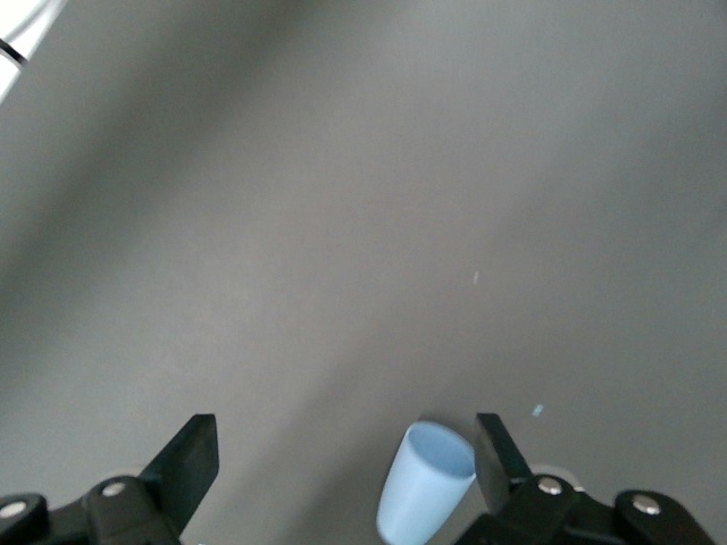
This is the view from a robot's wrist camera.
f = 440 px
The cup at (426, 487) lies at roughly 0.414 m from the camera.
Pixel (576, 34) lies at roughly 0.414 m from the camera.
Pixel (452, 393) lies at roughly 0.461 m from the camera.
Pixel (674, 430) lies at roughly 0.451 m from the camera.
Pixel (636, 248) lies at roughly 0.433 m from the camera.
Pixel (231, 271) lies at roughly 0.461 m from the camera.
